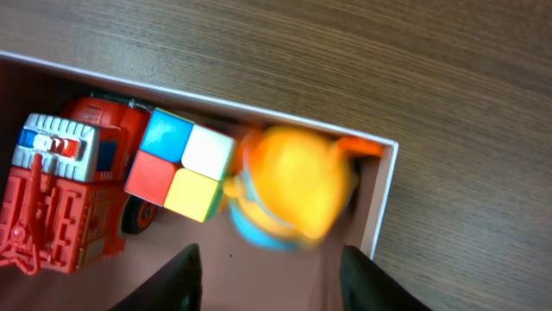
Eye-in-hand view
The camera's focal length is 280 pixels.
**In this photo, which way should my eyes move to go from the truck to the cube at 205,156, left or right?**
Right

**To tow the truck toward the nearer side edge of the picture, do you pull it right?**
No

